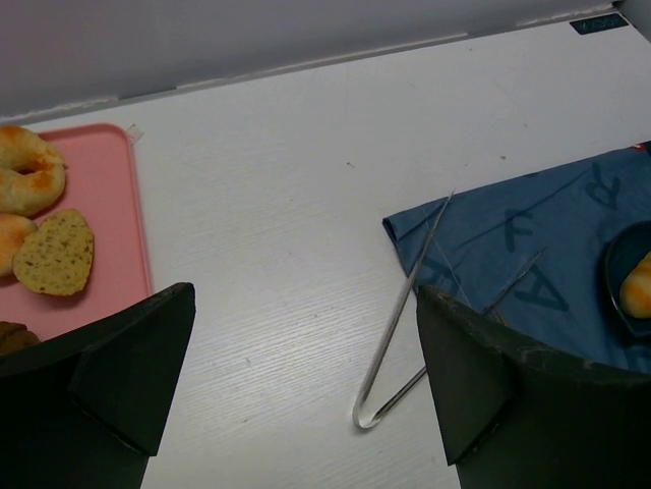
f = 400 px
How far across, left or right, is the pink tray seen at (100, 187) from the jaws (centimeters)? About 23.9 cm to the left.
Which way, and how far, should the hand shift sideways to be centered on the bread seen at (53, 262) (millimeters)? Something like 244 mm to the left.
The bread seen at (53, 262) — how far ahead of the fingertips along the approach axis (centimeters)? Something like 14.2 cm.
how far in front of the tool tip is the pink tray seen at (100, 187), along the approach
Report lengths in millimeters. About 248 mm.
